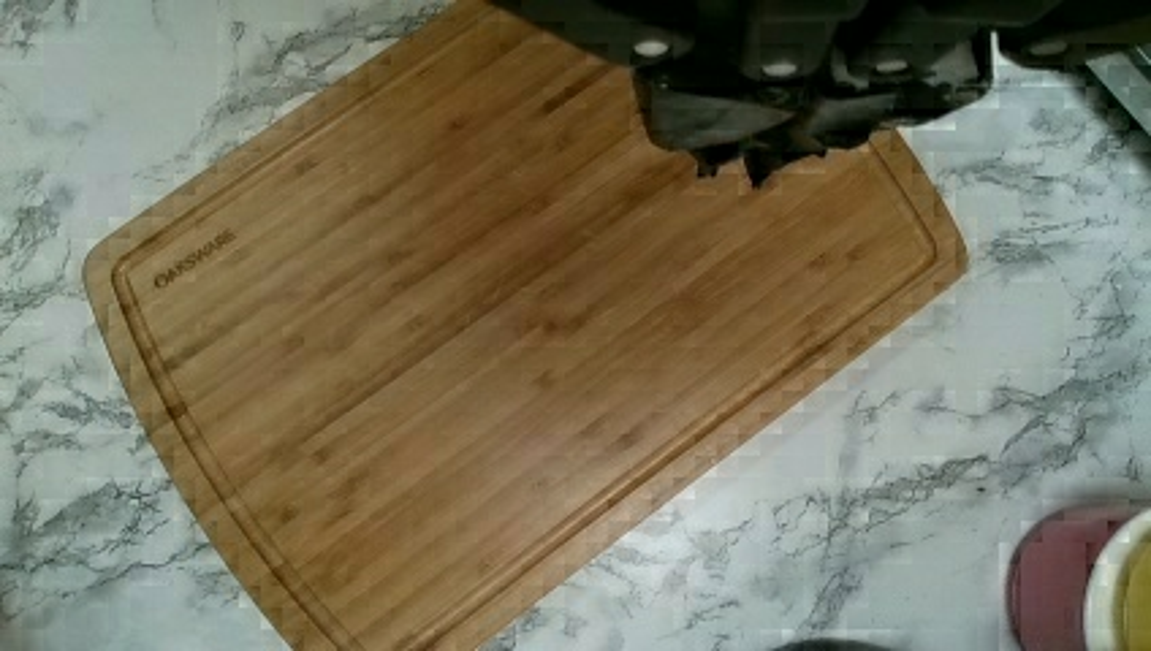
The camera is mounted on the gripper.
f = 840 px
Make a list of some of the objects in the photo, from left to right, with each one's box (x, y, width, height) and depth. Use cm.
wooden cutting board: [87, 0, 879, 651], 44.6 cm
pink bowl: [1007, 505, 130, 146], 39.4 cm
white bowl: [1083, 510, 68, 141], 34.5 cm

